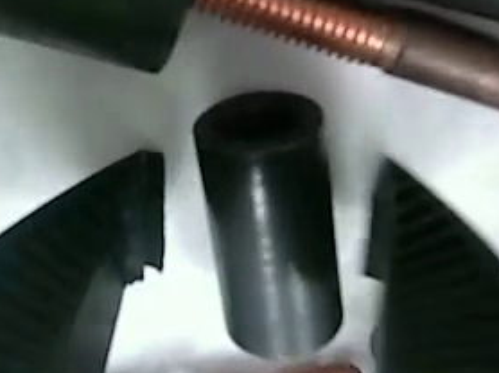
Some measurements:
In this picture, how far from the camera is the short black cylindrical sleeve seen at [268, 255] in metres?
0.105 m or so.
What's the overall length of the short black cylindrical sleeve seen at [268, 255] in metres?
Roughly 0.037 m.
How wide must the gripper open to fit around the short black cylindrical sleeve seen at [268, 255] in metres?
It measures about 0.017 m.
